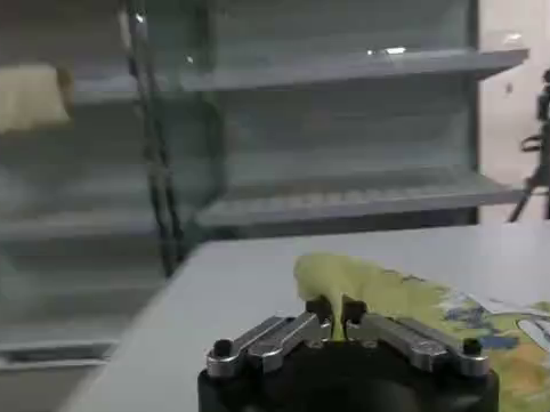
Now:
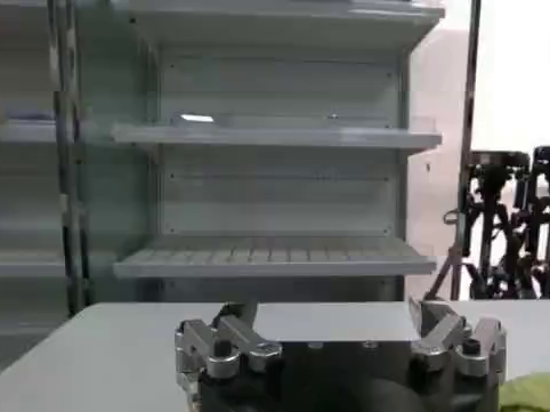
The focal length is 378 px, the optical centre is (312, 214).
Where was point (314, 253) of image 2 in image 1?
[390, 191]
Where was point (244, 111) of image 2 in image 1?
[302, 50]
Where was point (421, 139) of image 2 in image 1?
[506, 56]
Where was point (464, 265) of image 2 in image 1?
[546, 194]
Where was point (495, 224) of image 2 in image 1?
out of view
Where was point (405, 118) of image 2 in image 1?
[475, 38]
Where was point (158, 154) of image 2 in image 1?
[219, 105]
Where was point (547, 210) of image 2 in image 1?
out of view
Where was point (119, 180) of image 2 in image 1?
[191, 132]
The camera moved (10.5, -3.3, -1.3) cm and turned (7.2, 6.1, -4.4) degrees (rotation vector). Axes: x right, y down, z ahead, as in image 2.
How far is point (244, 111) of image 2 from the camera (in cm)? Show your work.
Match in image 1: (302, 50)
Lens distortion: small
With the camera's turn undone = (302, 50) rotated by (-7.2, -6.1, 4.4) degrees = (273, 101)
Disparity in x = 273 - 244 = 29 px
Pixels from centre = 273 - 312 = -39 px
Depth = (focal length · move right - pixels from centre · move ahead) / disparity = (378 · 10.5 - (-39) · (-1.3)) / 29 = (3969 - 50.7) / 29 = 3918.3 / 29 = 135.1 cm
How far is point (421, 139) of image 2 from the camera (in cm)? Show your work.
Match in image 1: (506, 56)
Lens distortion: small
With the camera's turn undone = (506, 56) rotated by (-7.2, -6.1, 4.4) degrees = (460, 128)
Disparity in x = 460 - 421 = 39 px
Pixels from centre = 460 - 312 = 148 px
Depth = (focal length · move right - pixels from centre · move ahead) / disparity = (378 · 10.5 - 148 · (-1.3)) / 39 = (3969 - (-192.4)) / 39 = 4161.4 / 39 = 106.7 cm
